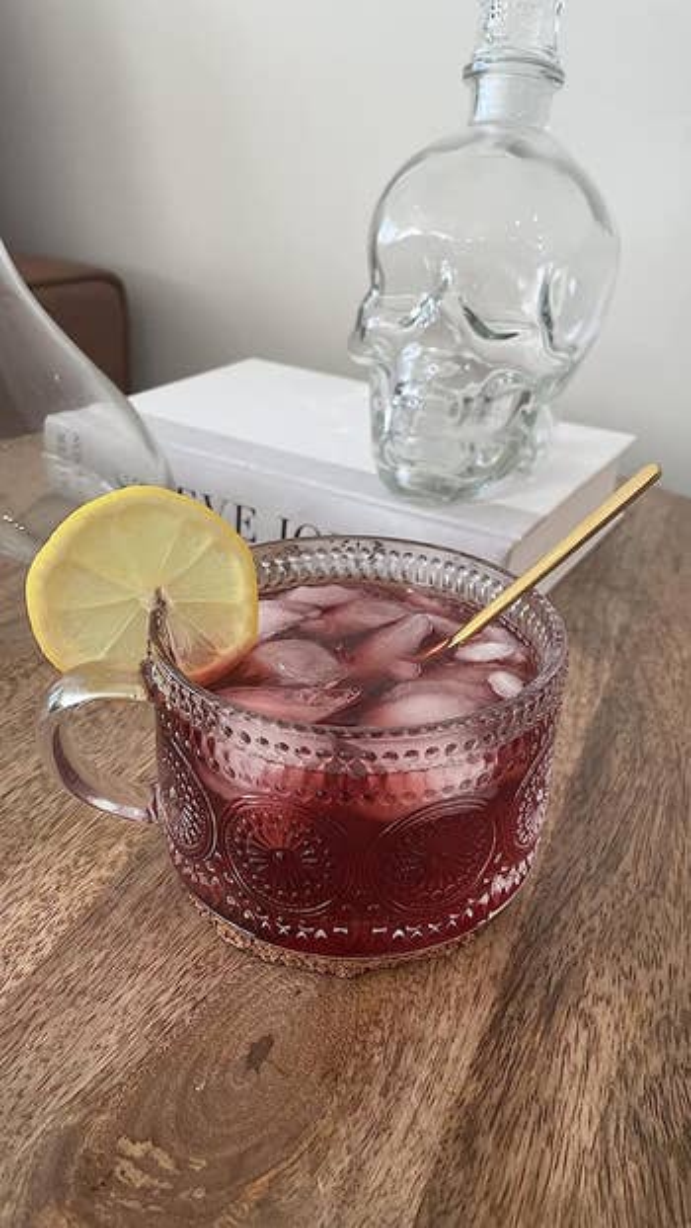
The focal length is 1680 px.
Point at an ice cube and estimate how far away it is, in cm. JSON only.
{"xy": [293, 701], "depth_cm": 42.8}
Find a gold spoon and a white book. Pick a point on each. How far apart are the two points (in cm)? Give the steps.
Gold spoon: pixel (553, 555), depth ≈ 44.9 cm
White book: pixel (330, 466), depth ≈ 67.6 cm
Offset in the image plane ≈ 7.5 cm
Depth offset = 67.6 - 44.9 = 22.7 cm
Distance = √(offset in the image plane² + depth offset²) = √(7.5² + 22.7²) = 23.9 cm
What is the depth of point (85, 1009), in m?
0.416
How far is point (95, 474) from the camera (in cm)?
61.1
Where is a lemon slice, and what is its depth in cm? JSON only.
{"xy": [129, 579], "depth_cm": 46.2}
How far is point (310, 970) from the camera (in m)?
0.430
